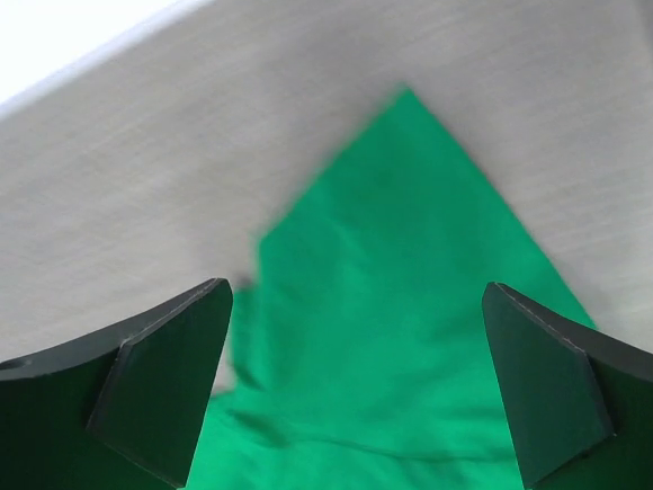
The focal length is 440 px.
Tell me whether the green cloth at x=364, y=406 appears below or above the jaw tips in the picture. below
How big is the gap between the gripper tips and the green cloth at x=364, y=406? 10.5 cm
